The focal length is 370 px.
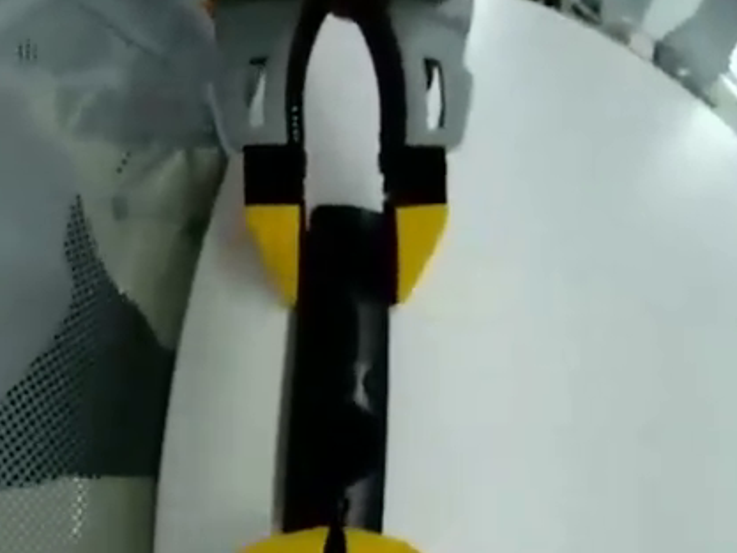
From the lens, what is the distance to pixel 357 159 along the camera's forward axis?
213 mm

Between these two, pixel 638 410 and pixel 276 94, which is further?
pixel 638 410

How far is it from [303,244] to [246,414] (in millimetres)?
74

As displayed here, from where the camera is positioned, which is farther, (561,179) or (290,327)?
(561,179)

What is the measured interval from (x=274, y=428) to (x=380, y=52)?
0.501 ft

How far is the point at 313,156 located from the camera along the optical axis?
210 mm

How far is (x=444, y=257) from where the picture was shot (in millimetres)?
189

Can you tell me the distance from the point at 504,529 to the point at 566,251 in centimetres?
15.8

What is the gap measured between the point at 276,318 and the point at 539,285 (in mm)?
139

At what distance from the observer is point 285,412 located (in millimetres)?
143

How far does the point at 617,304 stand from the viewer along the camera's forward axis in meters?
0.20

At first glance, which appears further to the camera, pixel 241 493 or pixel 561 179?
pixel 561 179

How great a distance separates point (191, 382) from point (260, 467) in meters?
0.05

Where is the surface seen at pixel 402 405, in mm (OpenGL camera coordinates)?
(15, -54, -151)

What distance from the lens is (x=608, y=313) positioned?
0.19 m

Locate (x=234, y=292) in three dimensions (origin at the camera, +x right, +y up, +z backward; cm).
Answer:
(-6.1, -0.6, -16.3)

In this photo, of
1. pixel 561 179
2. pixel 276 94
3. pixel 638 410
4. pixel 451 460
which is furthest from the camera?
pixel 561 179

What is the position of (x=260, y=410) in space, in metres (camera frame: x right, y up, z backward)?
(-0.044, -0.054, -0.140)

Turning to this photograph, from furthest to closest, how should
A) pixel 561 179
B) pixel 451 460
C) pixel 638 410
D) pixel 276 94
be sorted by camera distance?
1. pixel 561 179
2. pixel 638 410
3. pixel 451 460
4. pixel 276 94

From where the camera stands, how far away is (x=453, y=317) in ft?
0.57

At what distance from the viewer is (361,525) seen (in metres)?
0.11

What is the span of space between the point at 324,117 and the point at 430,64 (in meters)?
0.12

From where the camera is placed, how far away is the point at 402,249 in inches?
5.83
